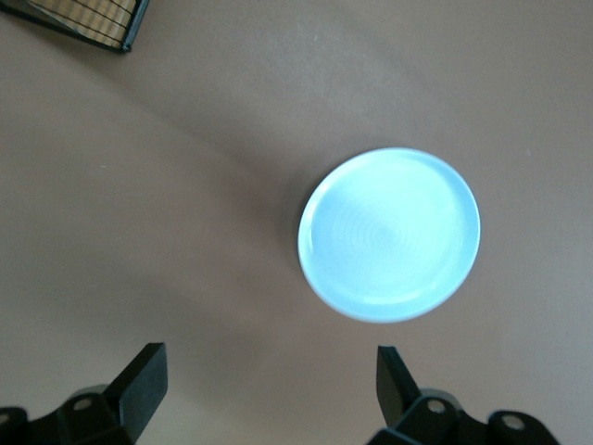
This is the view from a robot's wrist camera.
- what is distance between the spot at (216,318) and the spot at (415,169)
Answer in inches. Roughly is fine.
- 11 inches
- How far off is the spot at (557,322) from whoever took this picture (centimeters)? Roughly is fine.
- 41 centimeters
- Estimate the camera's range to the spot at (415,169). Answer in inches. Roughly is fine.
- 14 inches
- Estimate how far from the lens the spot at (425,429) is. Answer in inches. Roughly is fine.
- 4 inches
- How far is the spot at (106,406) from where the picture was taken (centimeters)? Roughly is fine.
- 11 centimeters
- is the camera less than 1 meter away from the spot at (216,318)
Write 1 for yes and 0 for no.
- 1
